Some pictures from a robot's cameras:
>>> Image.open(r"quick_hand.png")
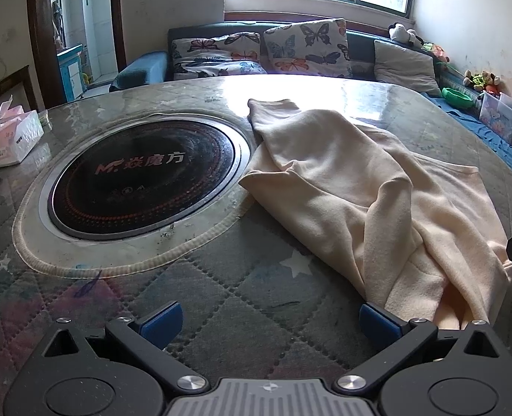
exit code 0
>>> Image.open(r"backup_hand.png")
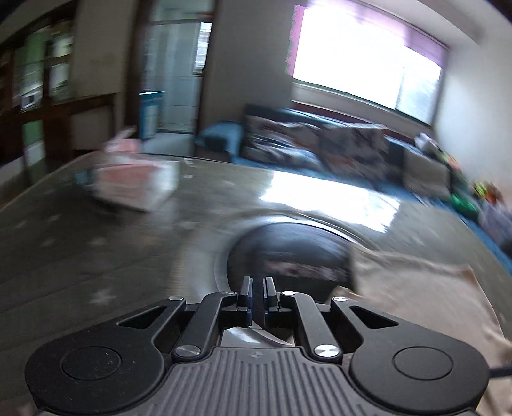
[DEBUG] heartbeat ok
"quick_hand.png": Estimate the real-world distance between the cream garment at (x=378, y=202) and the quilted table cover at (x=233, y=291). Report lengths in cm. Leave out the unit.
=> 11.8
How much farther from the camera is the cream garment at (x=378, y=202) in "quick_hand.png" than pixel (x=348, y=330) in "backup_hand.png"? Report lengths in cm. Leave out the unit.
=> 11.6
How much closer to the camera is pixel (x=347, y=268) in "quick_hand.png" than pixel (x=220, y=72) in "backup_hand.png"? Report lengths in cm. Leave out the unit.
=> 184.1
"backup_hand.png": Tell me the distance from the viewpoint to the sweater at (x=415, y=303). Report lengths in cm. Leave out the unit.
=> 23.0
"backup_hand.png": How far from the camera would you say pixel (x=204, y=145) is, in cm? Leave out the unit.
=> 136.8
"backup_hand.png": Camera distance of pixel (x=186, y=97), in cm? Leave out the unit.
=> 311.4
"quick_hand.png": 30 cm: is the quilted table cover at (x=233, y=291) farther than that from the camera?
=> No.
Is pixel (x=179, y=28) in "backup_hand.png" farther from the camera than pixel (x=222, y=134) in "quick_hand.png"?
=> Yes.
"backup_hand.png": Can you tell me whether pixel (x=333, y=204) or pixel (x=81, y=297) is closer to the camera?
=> pixel (x=81, y=297)
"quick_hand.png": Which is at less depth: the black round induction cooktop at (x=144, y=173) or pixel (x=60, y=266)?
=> pixel (x=60, y=266)
